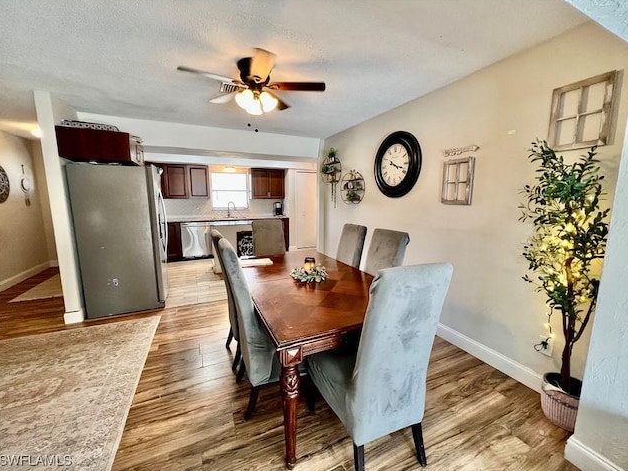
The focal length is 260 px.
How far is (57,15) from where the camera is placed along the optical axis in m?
1.45

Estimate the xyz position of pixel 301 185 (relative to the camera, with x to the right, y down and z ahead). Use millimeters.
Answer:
(-333, -1340, 6935)

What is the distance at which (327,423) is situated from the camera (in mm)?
1650

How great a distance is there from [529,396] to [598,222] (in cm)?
132

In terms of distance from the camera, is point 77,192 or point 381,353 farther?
point 77,192

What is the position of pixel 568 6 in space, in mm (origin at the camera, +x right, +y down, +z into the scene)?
(1383, -1244, 1395)

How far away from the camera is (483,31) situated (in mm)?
1615

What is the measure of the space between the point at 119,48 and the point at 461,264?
3177 millimetres

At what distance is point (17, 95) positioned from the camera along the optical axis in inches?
105

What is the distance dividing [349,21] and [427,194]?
67.7 inches

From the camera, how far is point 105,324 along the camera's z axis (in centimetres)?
288

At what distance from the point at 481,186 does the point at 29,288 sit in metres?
6.16

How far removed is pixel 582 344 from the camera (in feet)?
5.42

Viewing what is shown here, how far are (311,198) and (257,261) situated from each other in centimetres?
466

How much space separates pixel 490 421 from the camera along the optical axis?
5.43 feet

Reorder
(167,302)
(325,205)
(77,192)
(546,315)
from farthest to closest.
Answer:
1. (325,205)
2. (167,302)
3. (77,192)
4. (546,315)

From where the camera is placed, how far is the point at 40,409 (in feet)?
5.69

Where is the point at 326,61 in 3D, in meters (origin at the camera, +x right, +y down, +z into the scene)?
(0.10, -1.33, 1.97)

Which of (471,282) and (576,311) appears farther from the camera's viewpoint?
(471,282)

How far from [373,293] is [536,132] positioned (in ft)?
5.95

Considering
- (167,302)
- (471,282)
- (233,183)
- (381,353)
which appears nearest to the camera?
(381,353)

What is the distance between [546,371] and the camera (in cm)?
185

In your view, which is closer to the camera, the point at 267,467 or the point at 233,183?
the point at 267,467
